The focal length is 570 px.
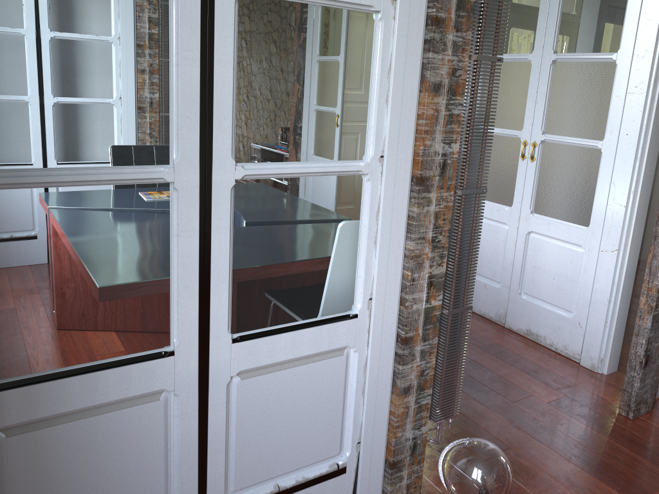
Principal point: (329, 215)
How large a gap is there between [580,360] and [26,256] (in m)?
2.80

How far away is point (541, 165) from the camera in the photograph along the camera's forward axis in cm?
319

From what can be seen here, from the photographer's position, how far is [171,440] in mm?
1461

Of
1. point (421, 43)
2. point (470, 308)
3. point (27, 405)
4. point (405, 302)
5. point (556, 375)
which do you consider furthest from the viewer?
point (556, 375)

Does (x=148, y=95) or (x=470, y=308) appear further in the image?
(x=470, y=308)

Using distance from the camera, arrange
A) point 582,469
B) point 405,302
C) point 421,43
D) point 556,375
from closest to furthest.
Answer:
1. point 421,43
2. point 405,302
3. point 582,469
4. point 556,375

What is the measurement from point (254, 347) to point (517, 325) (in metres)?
2.32

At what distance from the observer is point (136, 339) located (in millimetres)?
1350

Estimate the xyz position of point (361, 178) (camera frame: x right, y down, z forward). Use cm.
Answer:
(9, -10, 160)

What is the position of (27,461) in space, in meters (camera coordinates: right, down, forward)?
(-0.67, 0.55, 1.27)

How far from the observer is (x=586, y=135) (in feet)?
9.68

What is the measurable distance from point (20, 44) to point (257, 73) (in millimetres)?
499

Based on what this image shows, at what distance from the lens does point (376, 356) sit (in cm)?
175

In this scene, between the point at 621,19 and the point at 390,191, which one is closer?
the point at 390,191

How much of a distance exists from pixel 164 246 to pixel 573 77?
2479 millimetres

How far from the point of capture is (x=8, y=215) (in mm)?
1145

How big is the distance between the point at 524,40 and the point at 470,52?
5.86 ft

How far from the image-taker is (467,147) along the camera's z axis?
1728 millimetres

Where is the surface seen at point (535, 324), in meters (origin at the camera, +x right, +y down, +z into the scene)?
(1.19, 0.63, 3.28)

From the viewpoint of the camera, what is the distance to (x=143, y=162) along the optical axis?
127 centimetres

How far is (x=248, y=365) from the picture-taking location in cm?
152

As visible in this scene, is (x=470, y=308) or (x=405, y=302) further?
(x=470, y=308)

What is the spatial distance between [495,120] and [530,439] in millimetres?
1862
